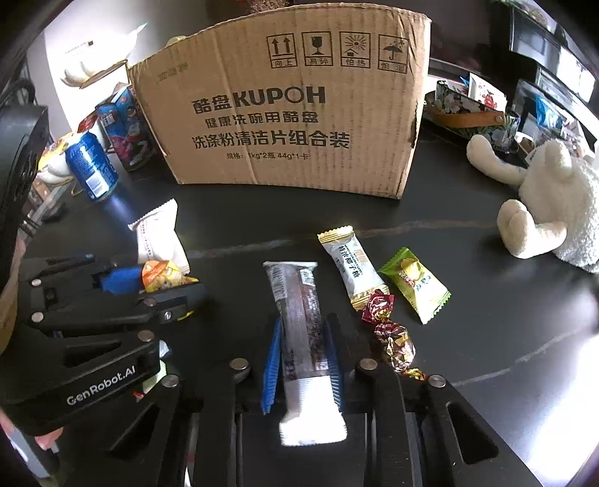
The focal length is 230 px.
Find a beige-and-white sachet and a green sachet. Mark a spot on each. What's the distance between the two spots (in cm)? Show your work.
Beige-and-white sachet: pixel (350, 268), depth ≈ 14.0 cm
Green sachet: pixel (414, 285), depth ≈ 12.6 cm
Gap in the image plane ≈ 3.9 cm
Depth gap = 14.0 - 12.6 = 1.4 cm
Straight-line distance = √(gap in the image plane² + depth gap²) = √(3.9² + 1.4²) = 4.1 cm
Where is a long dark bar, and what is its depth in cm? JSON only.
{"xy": [301, 322], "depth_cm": 11.5}
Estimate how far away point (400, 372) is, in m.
0.101
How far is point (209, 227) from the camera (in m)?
0.186
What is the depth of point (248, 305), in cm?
14.3
